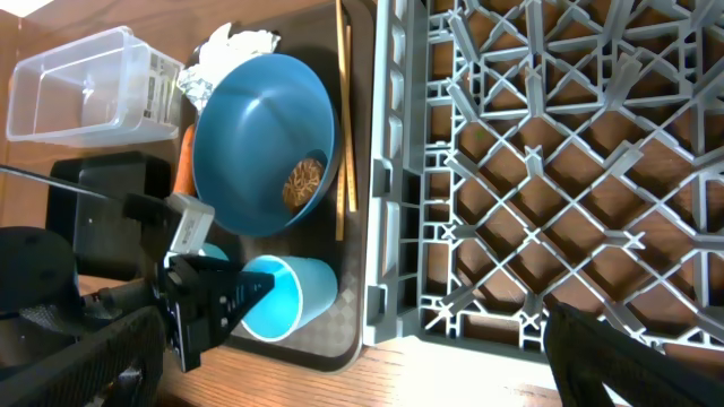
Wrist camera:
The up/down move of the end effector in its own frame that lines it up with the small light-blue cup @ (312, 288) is 5.8 in down.
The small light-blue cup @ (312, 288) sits 13.6 in from the camera.
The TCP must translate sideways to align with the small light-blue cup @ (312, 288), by 1.7 in left.
